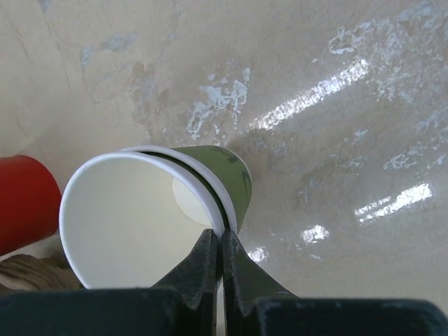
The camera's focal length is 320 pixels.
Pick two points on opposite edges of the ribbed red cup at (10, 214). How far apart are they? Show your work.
Real span: about 10.4 cm
Edges: (10, 157), (10, 251)
Span in pixels = 251 - 157 = 94 px
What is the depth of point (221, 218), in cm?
13.9
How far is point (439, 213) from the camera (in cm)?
25.5
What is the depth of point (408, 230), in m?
0.265
